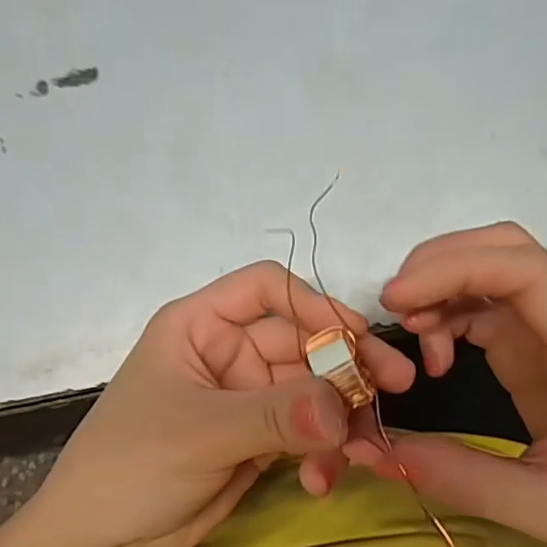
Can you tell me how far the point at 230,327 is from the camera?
189mm

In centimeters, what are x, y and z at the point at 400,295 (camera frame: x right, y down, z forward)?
(3.9, 0.7, 15.8)

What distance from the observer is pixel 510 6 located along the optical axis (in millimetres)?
262

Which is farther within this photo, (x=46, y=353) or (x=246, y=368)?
(x=46, y=353)

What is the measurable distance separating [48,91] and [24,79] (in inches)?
0.54

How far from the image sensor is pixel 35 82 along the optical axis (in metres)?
0.262

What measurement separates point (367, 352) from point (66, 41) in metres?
0.217

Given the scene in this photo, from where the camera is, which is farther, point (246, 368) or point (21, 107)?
point (21, 107)

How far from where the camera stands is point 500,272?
0.150 meters

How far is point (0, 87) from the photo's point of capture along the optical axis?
0.259 meters

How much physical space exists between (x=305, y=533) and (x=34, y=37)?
0.941 ft

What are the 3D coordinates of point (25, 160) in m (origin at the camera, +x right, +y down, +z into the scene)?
(-0.119, -0.054, 0.256)

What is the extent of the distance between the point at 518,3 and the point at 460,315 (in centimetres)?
17.0

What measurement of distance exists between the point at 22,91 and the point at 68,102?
0.023 meters

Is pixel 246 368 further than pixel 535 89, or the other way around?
pixel 535 89

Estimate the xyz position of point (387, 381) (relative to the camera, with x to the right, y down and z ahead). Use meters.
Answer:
(0.036, 0.034, 0.162)

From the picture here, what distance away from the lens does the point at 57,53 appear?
264mm

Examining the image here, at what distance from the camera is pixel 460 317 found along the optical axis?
7.96 inches

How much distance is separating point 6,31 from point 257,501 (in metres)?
0.284

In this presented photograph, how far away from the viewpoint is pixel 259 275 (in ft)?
0.620

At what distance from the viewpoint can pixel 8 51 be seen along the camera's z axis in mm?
265
